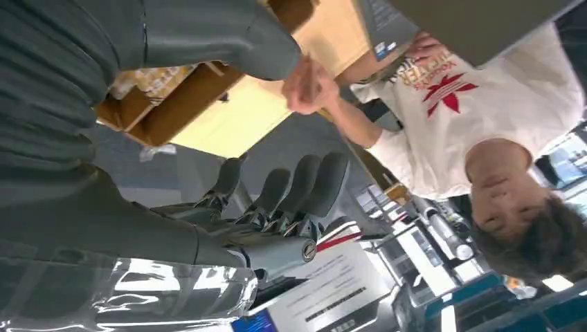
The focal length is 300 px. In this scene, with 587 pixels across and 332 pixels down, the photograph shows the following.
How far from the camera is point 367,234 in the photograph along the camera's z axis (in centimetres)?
330.3

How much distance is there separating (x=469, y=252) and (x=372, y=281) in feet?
13.682

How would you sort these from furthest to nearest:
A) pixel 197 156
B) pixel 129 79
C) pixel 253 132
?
pixel 197 156 > pixel 253 132 > pixel 129 79

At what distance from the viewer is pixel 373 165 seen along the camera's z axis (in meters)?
2.617

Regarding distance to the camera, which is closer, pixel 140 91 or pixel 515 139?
pixel 140 91

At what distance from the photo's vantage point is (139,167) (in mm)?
1712

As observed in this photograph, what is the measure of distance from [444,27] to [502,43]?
0.186 feet

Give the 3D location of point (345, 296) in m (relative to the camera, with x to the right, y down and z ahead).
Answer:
(0.968, 2.400, 5.591)

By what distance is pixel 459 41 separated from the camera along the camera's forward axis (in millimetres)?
258

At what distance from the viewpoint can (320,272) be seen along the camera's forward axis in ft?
19.023

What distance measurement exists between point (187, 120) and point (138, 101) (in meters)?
0.044

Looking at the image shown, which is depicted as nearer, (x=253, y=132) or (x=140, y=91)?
(x=140, y=91)

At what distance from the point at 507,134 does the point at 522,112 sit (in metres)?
0.054

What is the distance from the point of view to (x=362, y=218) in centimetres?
343.8

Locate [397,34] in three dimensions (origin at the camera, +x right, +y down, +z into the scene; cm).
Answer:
(19.6, -25.3, 56.2)

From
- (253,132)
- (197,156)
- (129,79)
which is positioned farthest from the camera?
(197,156)

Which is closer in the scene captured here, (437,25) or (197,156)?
(437,25)

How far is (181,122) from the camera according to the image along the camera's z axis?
277 millimetres

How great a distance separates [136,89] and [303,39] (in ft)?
0.920

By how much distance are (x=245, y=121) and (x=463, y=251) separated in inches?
68.23

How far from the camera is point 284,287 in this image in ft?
4.194

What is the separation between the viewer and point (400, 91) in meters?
0.860

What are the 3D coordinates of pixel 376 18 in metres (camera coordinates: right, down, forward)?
(0.135, -0.247, 0.488)
